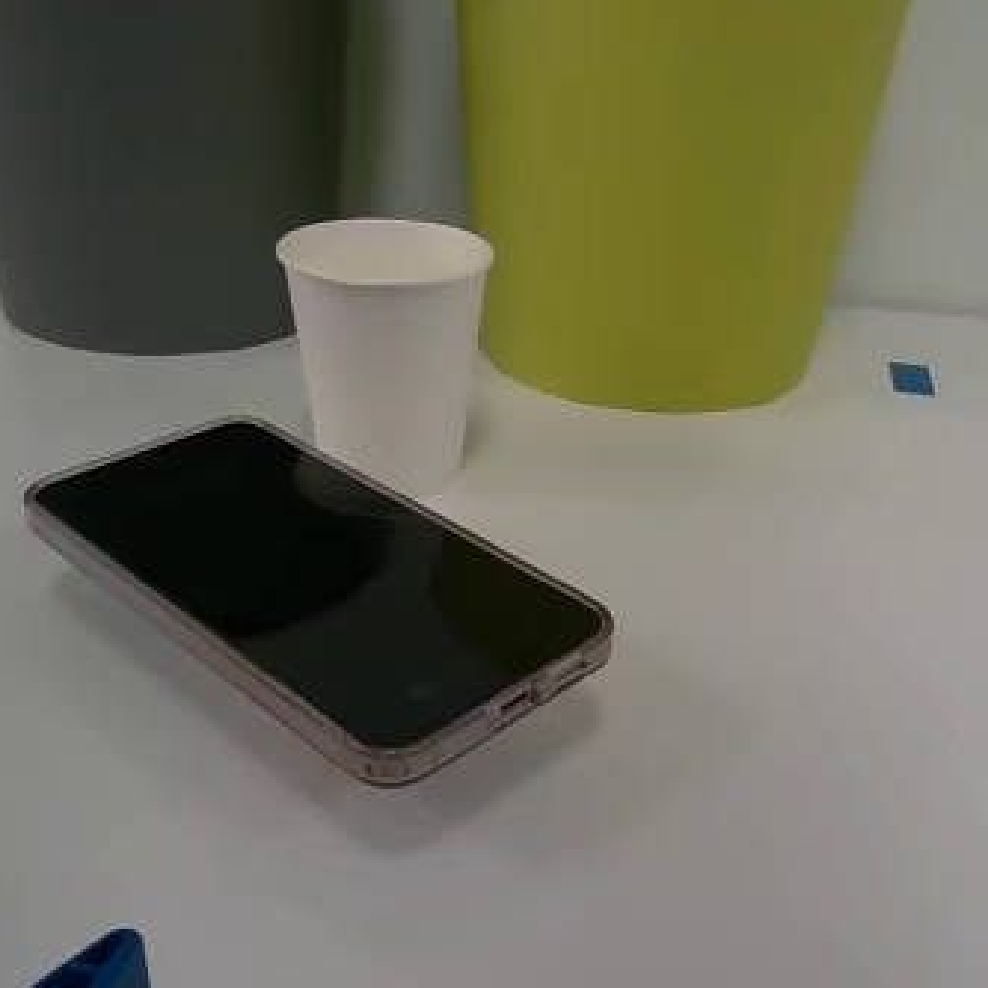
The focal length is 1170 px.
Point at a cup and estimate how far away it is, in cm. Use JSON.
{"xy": [387, 345], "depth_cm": 37.4}
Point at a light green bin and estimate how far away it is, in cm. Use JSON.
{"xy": [674, 81], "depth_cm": 41.6}
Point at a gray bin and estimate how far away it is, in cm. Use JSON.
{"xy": [143, 51], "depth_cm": 43.9}
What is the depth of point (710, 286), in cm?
46.6
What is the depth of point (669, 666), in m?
0.343
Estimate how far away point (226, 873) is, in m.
0.263
